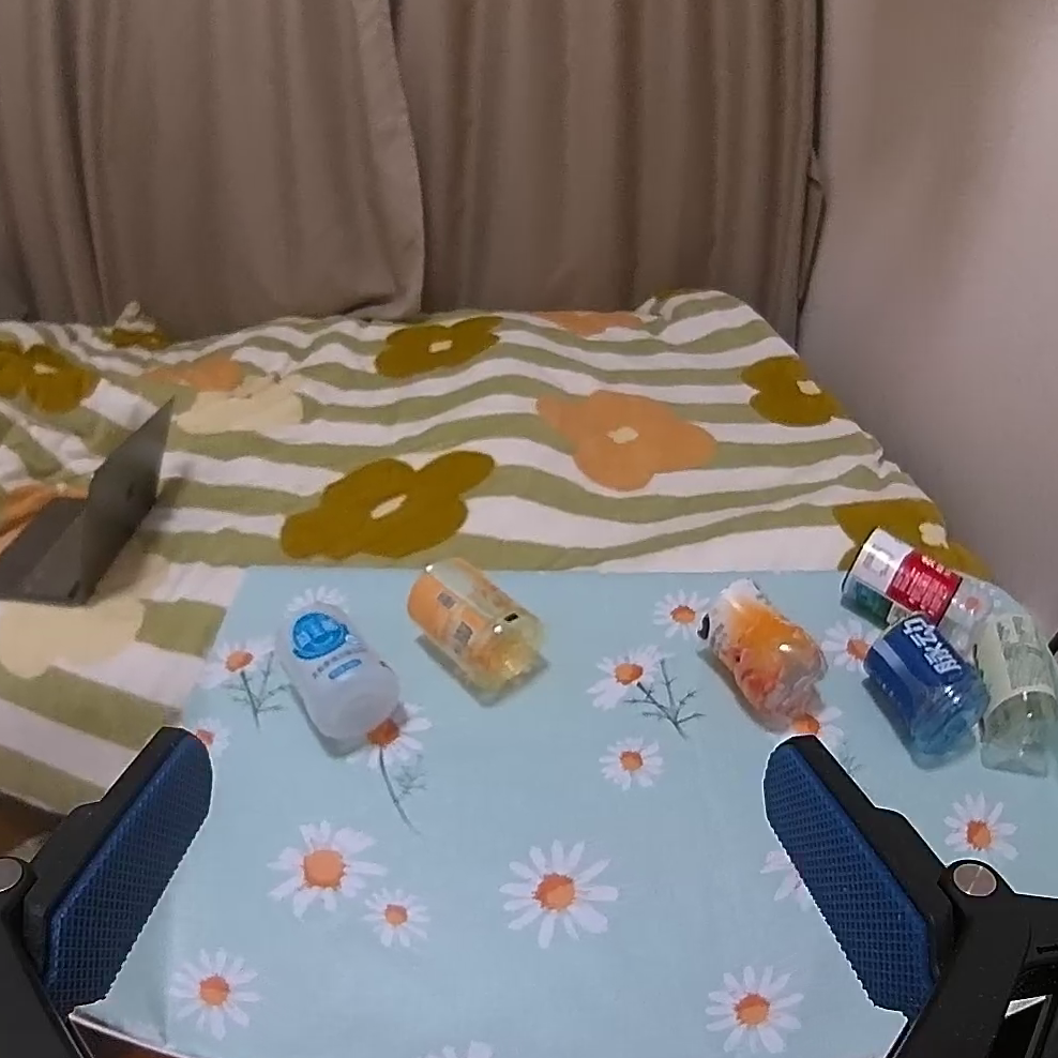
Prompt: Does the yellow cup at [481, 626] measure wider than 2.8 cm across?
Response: Yep

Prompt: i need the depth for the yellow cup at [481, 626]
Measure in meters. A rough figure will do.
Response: 0.42 m

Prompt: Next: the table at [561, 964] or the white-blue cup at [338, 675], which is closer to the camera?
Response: The table

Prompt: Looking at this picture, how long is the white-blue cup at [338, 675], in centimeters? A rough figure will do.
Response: 9 cm

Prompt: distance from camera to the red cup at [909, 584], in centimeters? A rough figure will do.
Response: 44 cm

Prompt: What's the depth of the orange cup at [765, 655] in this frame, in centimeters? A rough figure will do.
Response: 40 cm

